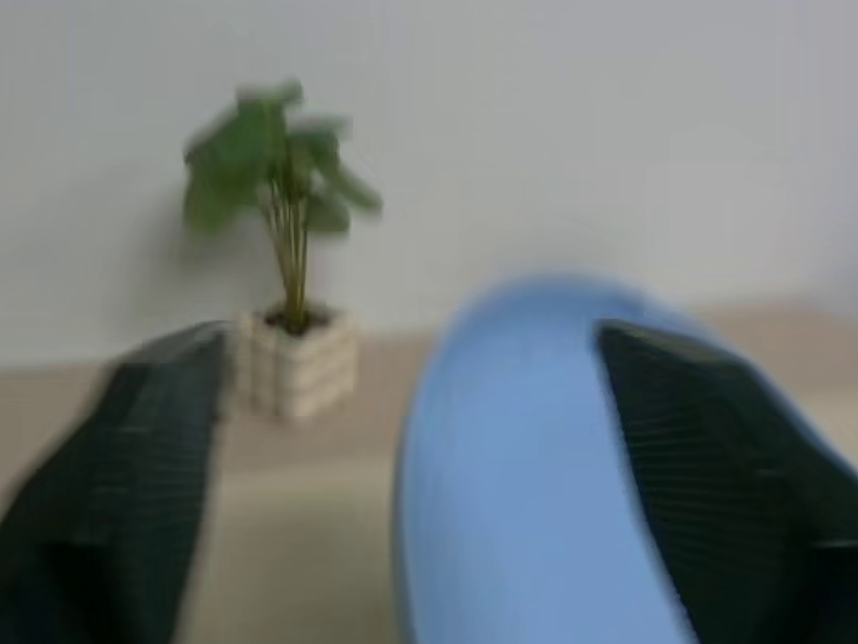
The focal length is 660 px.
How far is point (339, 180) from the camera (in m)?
0.540
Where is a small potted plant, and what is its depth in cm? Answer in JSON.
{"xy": [266, 161], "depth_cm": 51.9}
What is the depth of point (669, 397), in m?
0.082
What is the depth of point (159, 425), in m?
0.071
